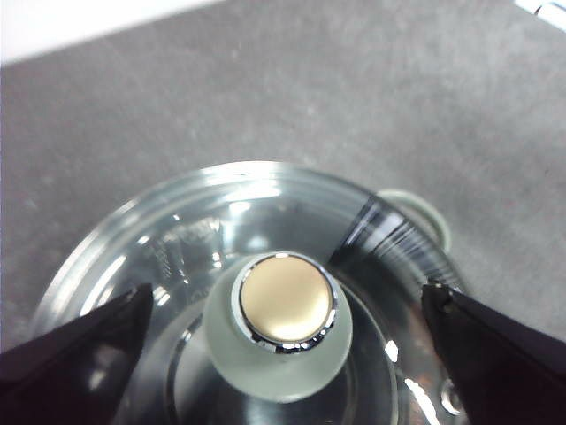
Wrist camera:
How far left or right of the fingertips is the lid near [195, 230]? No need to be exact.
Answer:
To line the gripper up with the lid near [195, 230], it needs to move 6 centimeters left.
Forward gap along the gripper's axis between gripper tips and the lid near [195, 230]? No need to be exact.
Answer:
Moving straight along its axis, the tool tip reaches the level of the lid near [195, 230] after 14 centimeters.
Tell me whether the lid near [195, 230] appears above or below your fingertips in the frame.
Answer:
The lid near [195, 230] appears above the fingertips in the frame.
